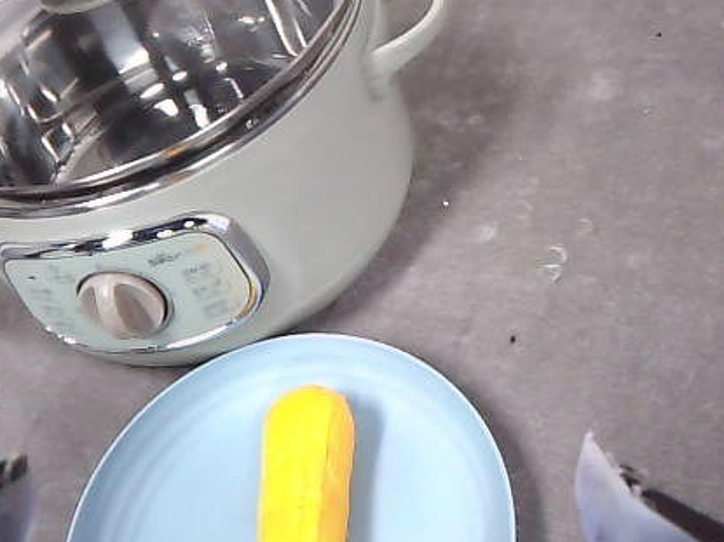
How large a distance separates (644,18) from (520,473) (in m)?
0.32

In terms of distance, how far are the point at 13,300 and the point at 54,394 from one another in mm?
93

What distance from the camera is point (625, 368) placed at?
1.206ft

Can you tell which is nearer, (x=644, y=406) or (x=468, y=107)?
(x=644, y=406)

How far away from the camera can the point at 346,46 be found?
35.3cm

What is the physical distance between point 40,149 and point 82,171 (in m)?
0.03

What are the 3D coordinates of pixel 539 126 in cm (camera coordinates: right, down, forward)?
(10.5, -8.6, 48.4)

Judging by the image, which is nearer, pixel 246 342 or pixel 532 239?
pixel 246 342

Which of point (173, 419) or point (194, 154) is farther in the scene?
point (173, 419)

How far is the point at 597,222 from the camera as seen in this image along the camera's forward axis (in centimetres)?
42.7

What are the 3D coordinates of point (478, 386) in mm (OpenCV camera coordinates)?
(56, 56, 379)

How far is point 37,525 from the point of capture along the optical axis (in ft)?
1.26

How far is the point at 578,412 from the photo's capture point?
35.9 cm

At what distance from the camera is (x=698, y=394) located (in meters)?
0.35

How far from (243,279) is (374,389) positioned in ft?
0.28

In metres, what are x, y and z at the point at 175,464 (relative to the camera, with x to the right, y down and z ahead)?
(-0.092, 0.096, 0.380)

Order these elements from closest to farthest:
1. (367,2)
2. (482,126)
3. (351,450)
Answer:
(351,450), (367,2), (482,126)

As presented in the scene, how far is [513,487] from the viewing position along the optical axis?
343mm

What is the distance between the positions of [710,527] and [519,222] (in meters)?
0.34

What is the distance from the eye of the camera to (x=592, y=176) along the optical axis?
0.45 meters

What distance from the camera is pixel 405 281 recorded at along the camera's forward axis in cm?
43.2

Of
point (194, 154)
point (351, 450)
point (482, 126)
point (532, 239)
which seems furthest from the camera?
point (482, 126)

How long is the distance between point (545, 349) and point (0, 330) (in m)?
0.33
